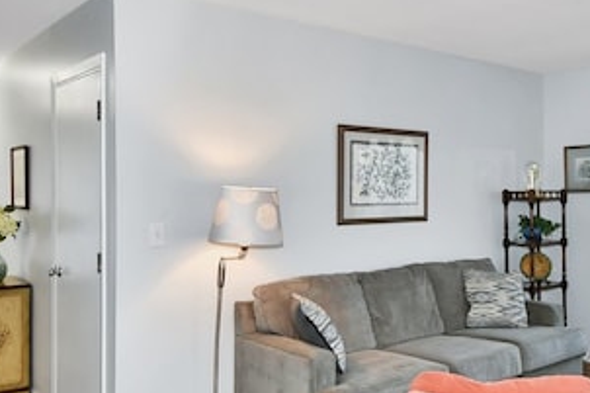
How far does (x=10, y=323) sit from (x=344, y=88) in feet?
9.01

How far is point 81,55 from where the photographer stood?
410 cm

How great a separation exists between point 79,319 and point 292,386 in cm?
144

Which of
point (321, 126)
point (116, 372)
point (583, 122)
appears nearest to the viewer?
point (116, 372)

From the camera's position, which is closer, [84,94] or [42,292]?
[84,94]

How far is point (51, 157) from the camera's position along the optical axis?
14.9ft

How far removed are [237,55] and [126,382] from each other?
1.86 m

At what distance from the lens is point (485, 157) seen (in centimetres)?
519

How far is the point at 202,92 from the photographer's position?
385 centimetres

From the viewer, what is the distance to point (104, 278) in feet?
12.3

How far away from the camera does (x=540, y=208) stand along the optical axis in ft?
17.9

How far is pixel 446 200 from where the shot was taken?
495 cm

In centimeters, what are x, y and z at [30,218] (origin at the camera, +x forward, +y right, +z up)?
(509, -178, -16)

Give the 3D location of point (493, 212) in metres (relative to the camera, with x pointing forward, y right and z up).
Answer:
(5.25, 1.60, -0.12)

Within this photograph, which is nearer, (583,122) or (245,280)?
(245,280)

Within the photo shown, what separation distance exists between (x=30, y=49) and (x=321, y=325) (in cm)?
301

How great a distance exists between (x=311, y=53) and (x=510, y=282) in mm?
2065

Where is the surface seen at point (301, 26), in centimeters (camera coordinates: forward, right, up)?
(422, 6, 104)

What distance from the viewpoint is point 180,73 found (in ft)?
12.4

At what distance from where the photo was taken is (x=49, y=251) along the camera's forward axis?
4.64 m

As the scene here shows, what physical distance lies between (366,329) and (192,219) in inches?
47.1

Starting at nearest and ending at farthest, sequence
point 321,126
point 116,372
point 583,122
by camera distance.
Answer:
point 116,372 → point 321,126 → point 583,122

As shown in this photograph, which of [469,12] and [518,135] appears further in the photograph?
[518,135]
